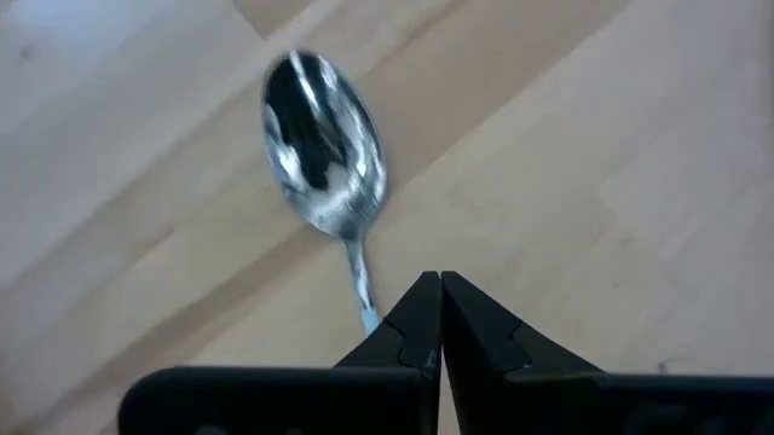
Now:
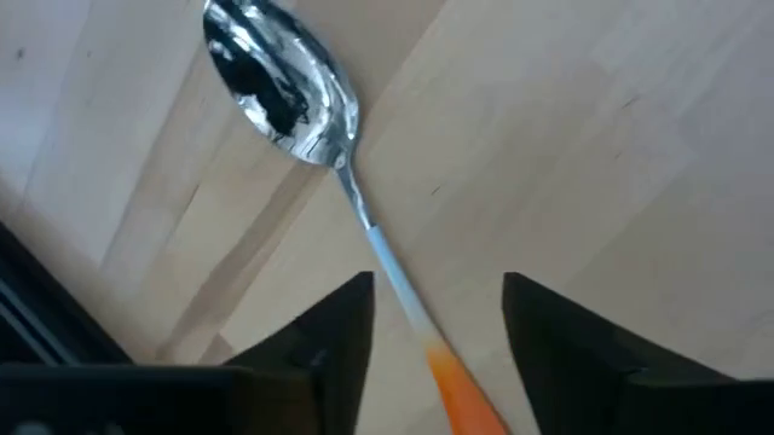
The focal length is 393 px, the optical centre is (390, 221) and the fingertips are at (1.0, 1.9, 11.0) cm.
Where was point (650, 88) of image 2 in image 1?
[645, 235]
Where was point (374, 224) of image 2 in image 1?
[372, 306]
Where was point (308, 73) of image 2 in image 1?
[355, 141]
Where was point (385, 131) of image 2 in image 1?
[400, 219]
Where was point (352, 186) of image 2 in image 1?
[358, 262]
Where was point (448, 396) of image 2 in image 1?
out of view
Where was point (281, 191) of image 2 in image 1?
[274, 253]
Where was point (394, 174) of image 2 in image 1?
[401, 261]
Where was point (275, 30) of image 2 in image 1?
[341, 99]
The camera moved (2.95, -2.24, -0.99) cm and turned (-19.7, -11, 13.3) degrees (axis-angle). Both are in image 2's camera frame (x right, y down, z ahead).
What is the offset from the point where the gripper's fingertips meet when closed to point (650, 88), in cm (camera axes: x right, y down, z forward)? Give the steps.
Match in image 1: (645, 235)
Lens distortion: small
With the camera's turn undone = (645, 235) rotated by (19.7, 11, -13.3) degrees = (776, -1)
Shift in x = 776 - 650 = 126 px
Pixels from centre = 776 - 390 = 386 px
Depth = (focal length * move right - pixels from centre * move ahead) / shift = (393 * 2.95 - 386 * (-0.99)) / 126 = (1159.35 - (-382.14)) / 126 = 1541.49 / 126 = 12.2 cm
Right of the camera = (x - centre x) * depth / focal length = (650 - 390) * 12.2 / 393 = 8.1 cm
Down from the camera = (y - centre y) * depth / focal length = (88 - 221) * 12.2 / 393 = -4.1 cm
From the fingertips = (right, down, depth) - fingertips = (8.1, -4.1, 12.2) - (1.0, 1.9, 11.0) = (7.1, -6.0, 1.2) cm
Between the fingers? no
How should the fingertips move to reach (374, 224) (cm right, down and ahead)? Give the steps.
Match in image 1: (372, 306)
Lens distortion: small
With the camera's turn undone = (372, 306) rotated by (19.7, 11, -13.3) degrees = (452, 163)
Shift in x = 452 - 374 = 78 px
Pixels from centre = 452 - 390 = 62 px
Depth = (focal length * move right - pixels from centre * move ahead) / shift = (393 * 2.95 - 62 * (-0.99)) / 78 = (1159.35 - (-61.38)) / 78 = 1220.73 / 78 = 15.7 cm
Right of the camera = (x - centre x) * depth / focal length = (374 - 390) * 15.7 / 393 = -0.6 cm
Down from the camera = (y - centre y) * depth / focal length = (224 - 221) * 15.7 / 393 = 0.1 cm
From the fingertips = (right, down, depth) - fingertips = (-0.6, 0.1, 15.7) - (1.0, 1.9, 11.0) = (-1.6, -1.8, 4.7) cm
Between the fingers? no
